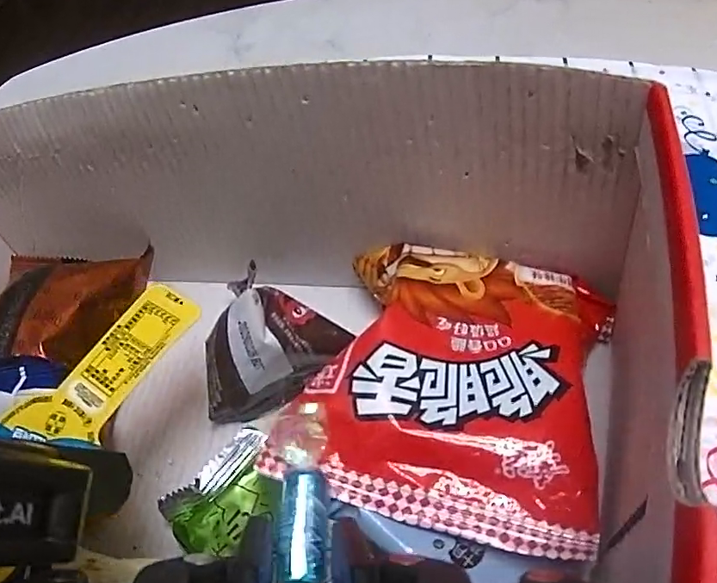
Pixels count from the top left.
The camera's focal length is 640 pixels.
[INFO] farther from camera (the spot at pixel [220, 517] vs the spot at pixel [129, 51]): The spot at pixel [129, 51].
[INFO] extra depth of the spot at pixel [700, 175] over the spot at pixel [463, 301]: 2.4 inches.
[INFO] farther from lens, the spot at pixel [646, 180] or the spot at pixel [673, 475]: The spot at pixel [646, 180].
